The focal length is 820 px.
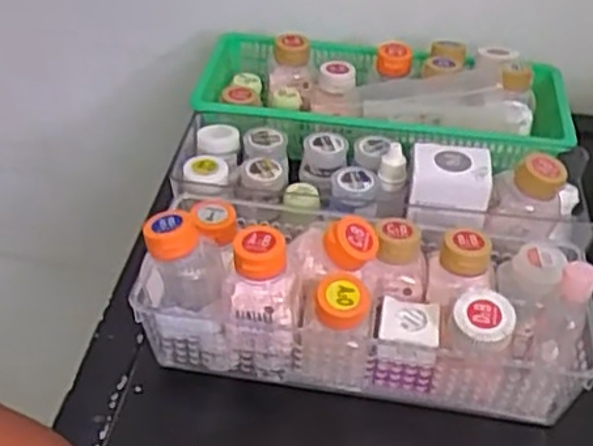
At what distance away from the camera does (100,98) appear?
808 millimetres

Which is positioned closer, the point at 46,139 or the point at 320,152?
the point at 320,152

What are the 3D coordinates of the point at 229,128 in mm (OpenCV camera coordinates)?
(-48, -68, 589)

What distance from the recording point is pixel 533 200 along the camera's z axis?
1.761ft

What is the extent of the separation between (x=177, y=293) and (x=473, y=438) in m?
0.197

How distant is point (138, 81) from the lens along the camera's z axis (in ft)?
2.555

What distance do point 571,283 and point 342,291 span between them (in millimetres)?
122

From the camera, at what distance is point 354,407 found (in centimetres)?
49.0

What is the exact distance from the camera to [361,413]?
48.9 centimetres

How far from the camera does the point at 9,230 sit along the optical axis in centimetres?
92.8

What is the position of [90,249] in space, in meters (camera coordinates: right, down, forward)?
(-0.236, 0.030, 0.931)

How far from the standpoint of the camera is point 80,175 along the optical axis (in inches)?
33.98

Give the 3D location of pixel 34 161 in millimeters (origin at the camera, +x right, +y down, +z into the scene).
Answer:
(-277, -65, 860)

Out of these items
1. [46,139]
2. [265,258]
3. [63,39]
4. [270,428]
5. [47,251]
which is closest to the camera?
[265,258]

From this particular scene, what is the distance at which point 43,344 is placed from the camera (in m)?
1.019

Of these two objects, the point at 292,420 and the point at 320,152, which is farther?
the point at 320,152

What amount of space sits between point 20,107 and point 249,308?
476 mm

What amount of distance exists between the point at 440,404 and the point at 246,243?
0.503 ft

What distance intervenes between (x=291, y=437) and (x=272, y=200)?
0.155 metres

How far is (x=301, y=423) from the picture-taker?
0.483 metres

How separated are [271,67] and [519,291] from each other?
29.1 cm

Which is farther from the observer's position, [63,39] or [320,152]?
[63,39]

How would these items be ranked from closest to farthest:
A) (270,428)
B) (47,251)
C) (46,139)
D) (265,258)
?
(265,258) < (270,428) < (46,139) < (47,251)
